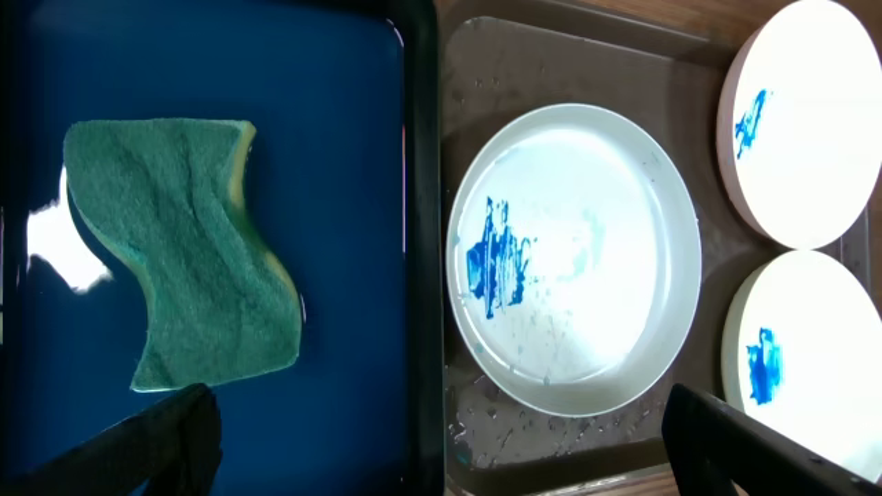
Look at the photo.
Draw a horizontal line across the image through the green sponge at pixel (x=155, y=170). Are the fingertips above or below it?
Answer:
Below.
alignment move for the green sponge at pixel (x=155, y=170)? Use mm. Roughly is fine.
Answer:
left by 116 / up by 22
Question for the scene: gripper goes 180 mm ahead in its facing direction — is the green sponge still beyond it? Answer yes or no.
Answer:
No.
